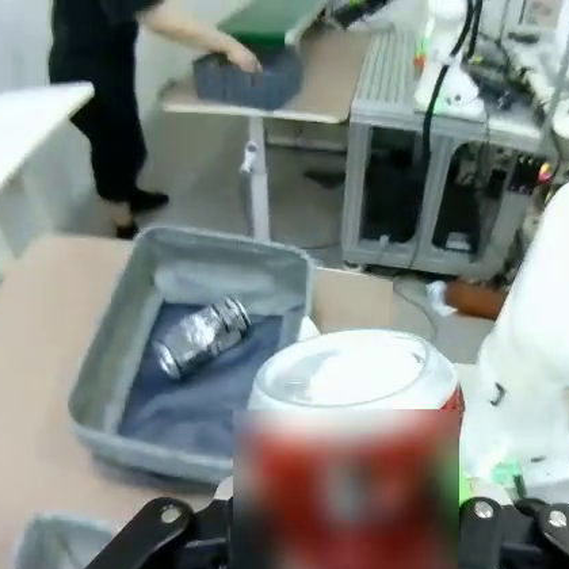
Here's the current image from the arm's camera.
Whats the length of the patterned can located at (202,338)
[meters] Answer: 0.120 meters
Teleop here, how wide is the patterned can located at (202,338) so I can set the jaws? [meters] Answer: 0.060 meters
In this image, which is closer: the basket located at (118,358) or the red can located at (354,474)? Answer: The red can
